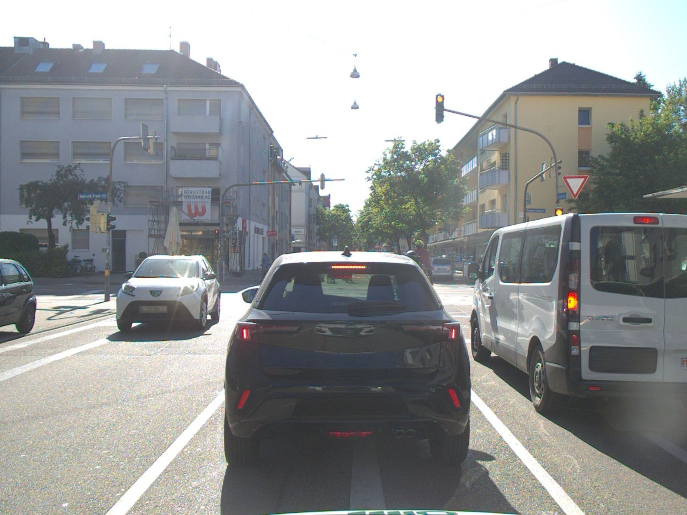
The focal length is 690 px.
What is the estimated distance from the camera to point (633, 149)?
41.0 metres

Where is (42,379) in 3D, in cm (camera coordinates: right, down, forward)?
(-375, 145, 878)

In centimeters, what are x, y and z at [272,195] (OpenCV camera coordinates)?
(-684, -568, 6692)

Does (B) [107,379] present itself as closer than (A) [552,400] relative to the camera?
No

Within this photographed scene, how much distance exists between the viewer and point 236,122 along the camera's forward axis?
4710 cm

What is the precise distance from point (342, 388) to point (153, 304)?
10.4 metres

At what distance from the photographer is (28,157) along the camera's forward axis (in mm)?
47528

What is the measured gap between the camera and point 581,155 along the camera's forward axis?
49.6m

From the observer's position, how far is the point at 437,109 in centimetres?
2216

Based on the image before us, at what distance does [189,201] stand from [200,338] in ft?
108

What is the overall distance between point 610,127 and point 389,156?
19.5 metres

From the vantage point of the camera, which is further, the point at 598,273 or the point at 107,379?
the point at 107,379

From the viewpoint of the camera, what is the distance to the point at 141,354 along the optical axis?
10.9 metres

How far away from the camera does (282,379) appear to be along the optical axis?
4.66 m

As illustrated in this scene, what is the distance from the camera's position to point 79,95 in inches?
1857

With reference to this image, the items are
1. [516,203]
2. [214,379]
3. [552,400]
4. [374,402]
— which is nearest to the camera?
[374,402]

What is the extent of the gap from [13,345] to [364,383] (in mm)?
9897

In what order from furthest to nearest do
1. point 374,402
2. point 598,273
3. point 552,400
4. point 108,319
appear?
point 108,319 → point 552,400 → point 598,273 → point 374,402

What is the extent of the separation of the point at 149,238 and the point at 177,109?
854 centimetres

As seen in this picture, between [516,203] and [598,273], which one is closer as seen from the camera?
[598,273]

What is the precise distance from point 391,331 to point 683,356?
324 centimetres

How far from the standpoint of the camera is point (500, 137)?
155ft

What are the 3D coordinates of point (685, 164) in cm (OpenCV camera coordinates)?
(1883, -489, 3753)
